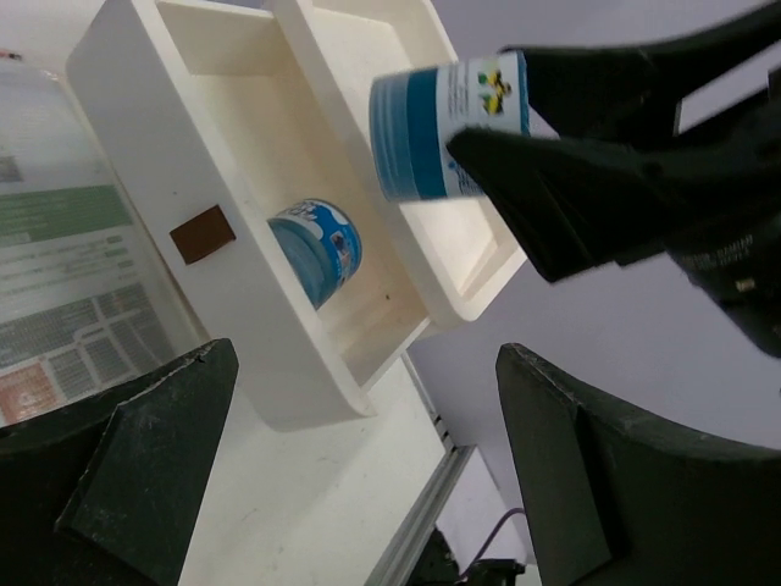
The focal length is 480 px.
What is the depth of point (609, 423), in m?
0.082
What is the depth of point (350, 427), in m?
0.588
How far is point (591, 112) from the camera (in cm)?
24.8
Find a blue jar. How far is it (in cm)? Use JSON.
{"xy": [319, 238], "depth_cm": 28.9}
